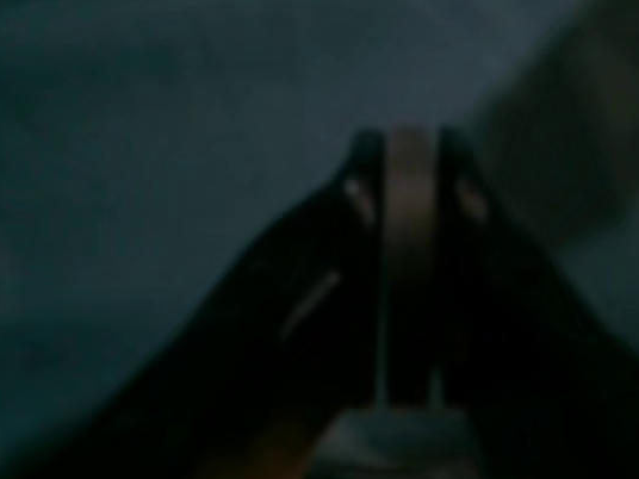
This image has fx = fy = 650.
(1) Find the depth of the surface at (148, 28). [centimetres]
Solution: 22.7 centimetres
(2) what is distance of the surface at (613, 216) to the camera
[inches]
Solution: 6.9 inches
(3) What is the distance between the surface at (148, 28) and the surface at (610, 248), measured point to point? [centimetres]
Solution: 16.6 centimetres
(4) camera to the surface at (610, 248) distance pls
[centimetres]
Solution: 17.4 centimetres
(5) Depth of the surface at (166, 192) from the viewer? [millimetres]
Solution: 223 millimetres
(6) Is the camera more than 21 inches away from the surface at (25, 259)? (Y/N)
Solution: N
